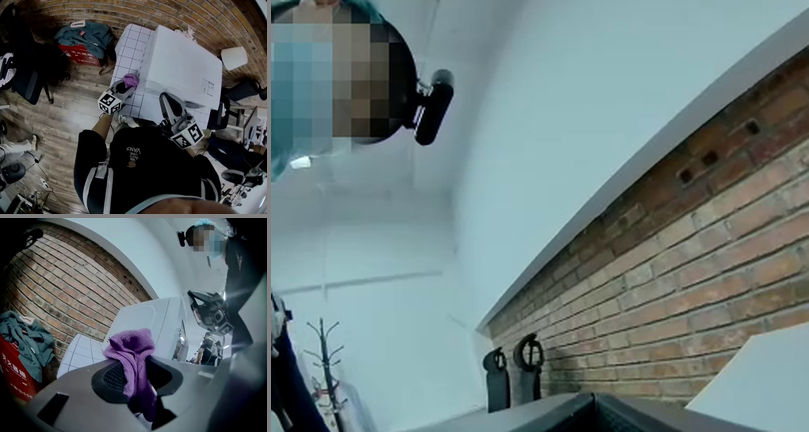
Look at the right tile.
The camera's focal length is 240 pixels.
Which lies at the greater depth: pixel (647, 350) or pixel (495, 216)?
Pixel (495, 216).
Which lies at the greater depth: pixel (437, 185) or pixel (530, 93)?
Pixel (437, 185).
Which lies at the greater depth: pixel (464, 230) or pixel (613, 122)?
Pixel (464, 230).
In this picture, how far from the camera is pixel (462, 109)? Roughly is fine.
7 feet.
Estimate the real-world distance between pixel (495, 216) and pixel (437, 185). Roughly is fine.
6 feet.
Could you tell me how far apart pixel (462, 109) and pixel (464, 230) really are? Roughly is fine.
3 feet.
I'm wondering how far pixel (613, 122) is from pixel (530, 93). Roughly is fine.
2 feet.
